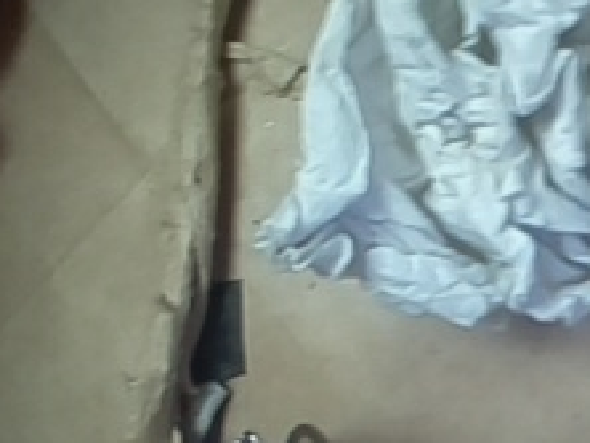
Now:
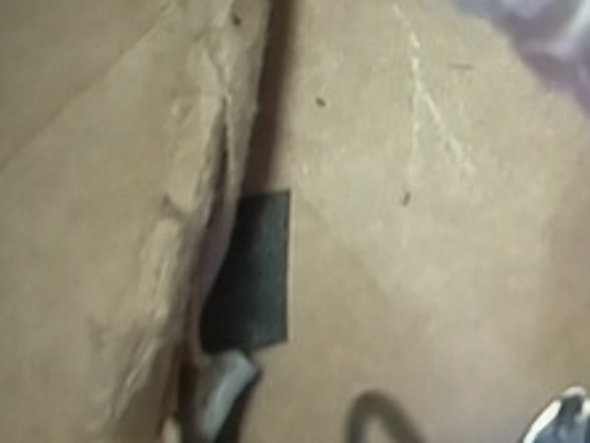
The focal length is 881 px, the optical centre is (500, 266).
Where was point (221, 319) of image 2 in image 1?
[204, 362]
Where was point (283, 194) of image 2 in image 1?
[237, 282]
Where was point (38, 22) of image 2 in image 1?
[75, 163]
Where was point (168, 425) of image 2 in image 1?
[175, 431]
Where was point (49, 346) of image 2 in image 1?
[101, 378]
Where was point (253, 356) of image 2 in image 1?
[225, 384]
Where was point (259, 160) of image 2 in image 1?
[221, 262]
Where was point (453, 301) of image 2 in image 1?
[344, 349]
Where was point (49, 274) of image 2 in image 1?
[97, 333]
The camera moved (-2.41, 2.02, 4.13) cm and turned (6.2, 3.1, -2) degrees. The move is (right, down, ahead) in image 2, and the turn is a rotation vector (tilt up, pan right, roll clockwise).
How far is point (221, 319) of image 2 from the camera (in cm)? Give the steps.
In image 1: (204, 362)
Lens distortion: small
Without the rotation = (204, 362) rotated by (-6.2, -3.1, 2) degrees = (139, 451)
Parallax in y = 451 - 319 = 132 px
Pixels from centre = 451 - 266 = 185 px
Depth = (focal length * move down - pixels from centre * move ahead) / parallax = (881 * 2.02 - 185 * 4.13) / 132 = (1779.62 - 764.05) / 132 = 1015.57 / 132 = 7.7 cm
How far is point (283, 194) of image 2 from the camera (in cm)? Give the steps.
In image 1: (237, 282)
Lens distortion: small
Without the rotation = (237, 282) rotated by (-6.2, -3.1, 2) degrees = (180, 369)
Parallax in y = 369 - 194 = 175 px
Pixels from centre = 369 - 266 = 103 px
Depth = (focal length * move down - pixels from centre * move ahead) / parallax = (881 * 2.02 - 103 * 4.13) / 175 = (1779.62 - 425.39) / 175 = 1354.23 / 175 = 7.7 cm
